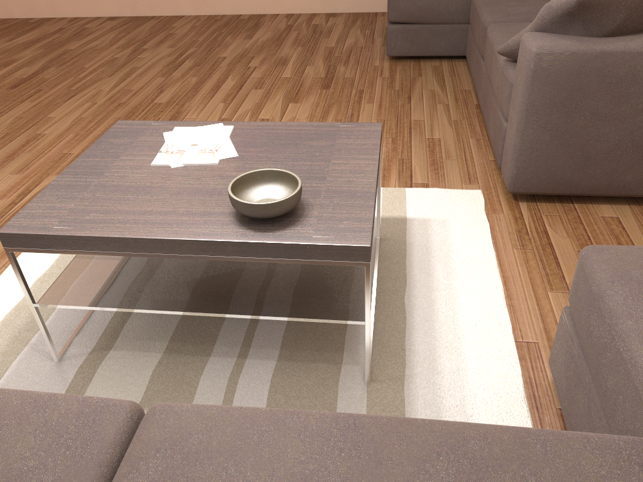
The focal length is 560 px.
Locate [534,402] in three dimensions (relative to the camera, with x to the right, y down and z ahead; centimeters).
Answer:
(67, 51, 175)

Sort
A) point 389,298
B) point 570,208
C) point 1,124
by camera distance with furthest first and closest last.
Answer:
1. point 1,124
2. point 570,208
3. point 389,298

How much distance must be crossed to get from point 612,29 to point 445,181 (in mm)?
1011

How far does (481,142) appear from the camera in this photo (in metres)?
3.31

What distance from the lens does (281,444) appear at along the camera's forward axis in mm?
1007

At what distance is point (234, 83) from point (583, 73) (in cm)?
278

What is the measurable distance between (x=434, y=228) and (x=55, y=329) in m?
1.64

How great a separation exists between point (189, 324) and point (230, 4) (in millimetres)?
5232

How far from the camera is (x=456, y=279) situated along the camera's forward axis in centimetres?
225

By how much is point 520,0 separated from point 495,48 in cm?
95

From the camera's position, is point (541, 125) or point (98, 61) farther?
point (98, 61)

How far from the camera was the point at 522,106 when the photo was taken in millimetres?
2446

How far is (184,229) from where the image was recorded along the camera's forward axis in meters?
1.62

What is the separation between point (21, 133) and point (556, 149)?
3.31 meters

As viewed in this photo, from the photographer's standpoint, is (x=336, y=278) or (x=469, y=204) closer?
(x=336, y=278)

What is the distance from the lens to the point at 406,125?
356 centimetres

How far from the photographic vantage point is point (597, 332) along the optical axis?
1.35 m

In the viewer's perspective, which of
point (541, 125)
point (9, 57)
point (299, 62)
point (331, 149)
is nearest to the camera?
point (331, 149)

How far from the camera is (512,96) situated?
8.66 ft

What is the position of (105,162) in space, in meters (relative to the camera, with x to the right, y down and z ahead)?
(-0.78, -0.29, 2.02)

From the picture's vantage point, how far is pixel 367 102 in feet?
12.9

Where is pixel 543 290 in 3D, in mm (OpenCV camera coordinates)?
(871, 193, 2184)

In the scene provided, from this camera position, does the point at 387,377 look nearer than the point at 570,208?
Yes
